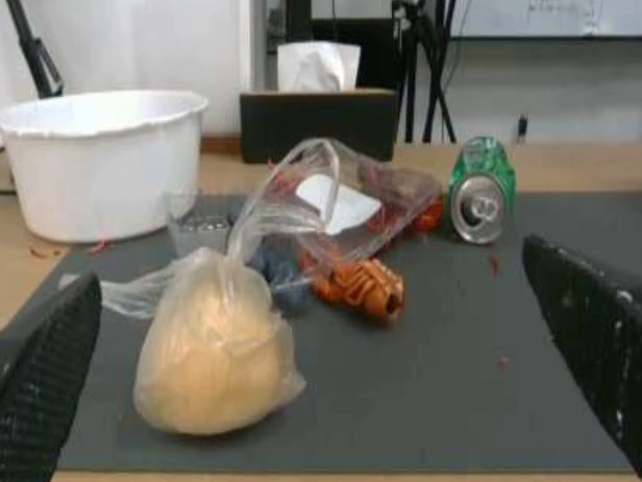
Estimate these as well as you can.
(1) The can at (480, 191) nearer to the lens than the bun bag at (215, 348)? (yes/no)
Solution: No
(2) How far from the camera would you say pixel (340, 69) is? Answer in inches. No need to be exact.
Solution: 31 inches
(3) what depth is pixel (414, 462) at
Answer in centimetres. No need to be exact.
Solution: 27 centimetres
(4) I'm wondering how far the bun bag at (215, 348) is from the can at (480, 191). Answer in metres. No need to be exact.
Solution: 0.33 metres
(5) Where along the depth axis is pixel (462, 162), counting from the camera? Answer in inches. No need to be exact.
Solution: 22 inches
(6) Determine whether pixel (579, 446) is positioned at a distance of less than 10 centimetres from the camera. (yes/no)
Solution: No
